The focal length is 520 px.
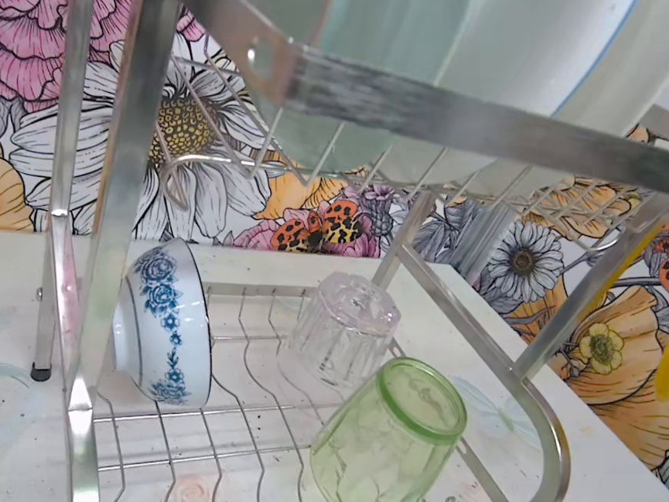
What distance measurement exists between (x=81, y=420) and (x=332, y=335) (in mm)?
216

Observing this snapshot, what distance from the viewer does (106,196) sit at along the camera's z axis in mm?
173

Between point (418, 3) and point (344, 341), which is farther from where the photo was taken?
point (344, 341)

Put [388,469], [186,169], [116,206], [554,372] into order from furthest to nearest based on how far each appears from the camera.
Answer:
[554,372]
[186,169]
[388,469]
[116,206]

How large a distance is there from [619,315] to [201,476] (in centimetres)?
63.7

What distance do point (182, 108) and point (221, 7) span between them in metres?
0.478

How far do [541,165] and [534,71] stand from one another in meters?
0.033

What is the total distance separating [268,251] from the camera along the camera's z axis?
0.757 m

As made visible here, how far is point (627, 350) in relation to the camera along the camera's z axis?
0.785 metres

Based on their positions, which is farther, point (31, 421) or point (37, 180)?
point (37, 180)

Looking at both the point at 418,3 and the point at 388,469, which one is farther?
the point at 388,469

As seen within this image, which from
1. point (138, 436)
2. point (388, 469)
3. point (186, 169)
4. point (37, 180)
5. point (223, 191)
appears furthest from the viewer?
point (223, 191)

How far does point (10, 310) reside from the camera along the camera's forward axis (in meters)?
0.433

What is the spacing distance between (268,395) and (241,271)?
0.199 meters

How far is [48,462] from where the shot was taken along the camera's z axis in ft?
1.119

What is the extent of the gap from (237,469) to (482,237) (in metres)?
0.651

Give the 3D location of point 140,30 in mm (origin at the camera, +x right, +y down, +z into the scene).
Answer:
(-58, -61, 149)

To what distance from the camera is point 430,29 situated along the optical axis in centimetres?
15.9

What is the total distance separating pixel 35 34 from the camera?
459 millimetres

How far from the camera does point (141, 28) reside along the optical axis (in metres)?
0.149

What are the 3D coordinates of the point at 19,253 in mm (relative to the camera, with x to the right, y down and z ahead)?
(-330, 2, 497)

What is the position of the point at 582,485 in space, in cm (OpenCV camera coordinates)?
(25.6, 23.5, 60.3)

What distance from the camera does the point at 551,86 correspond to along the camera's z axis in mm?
175
